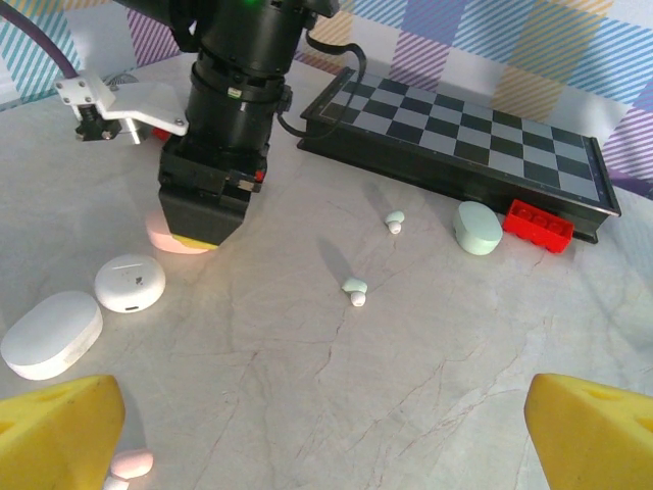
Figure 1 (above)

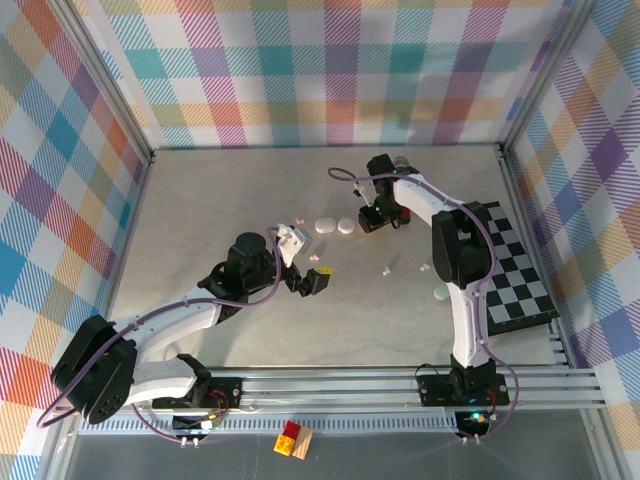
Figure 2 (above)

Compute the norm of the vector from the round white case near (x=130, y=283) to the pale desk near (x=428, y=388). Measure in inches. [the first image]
9.0 inches
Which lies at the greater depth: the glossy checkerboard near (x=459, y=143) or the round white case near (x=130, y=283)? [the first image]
the glossy checkerboard
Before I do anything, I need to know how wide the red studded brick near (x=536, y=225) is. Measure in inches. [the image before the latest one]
1.5 inches
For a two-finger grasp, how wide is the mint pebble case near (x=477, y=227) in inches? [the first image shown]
1.9 inches
